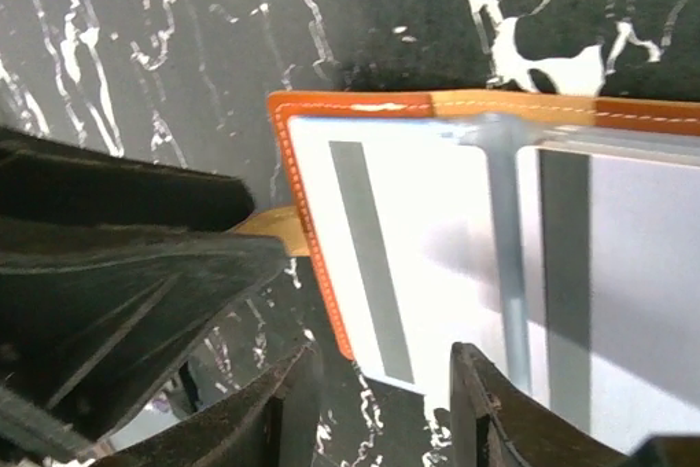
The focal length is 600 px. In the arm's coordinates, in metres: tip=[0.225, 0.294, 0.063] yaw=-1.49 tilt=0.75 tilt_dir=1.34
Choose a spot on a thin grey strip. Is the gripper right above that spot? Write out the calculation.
Thin grey strip: at (349, 161)
Spot straight below the gripper: (463, 291)
Error right in the picture ≈ -0.040 m
Error up in the picture ≈ 0.029 m
Picture right, in the arm's axes = (cos(yaw), sin(yaw)) = (cos(-1.49), sin(-1.49)) = (0.081, -0.997)
Picture up, in the arm's axes = (-sin(yaw), cos(yaw)) = (0.997, 0.081)
Move = error right * picture right + error up * picture up = -0.040 * (0.081, -0.997) + 0.029 * (0.997, 0.081) = (0.026, 0.042) m
Goal = tip + move = (0.225, 0.294) + (0.026, 0.042) = (0.251, 0.336) m
Length of the move = sqrt(0.026^2 + 0.042^2) = 0.049 m
Lined up (within 0.02 m)? 0.049 >= 0.02, so no
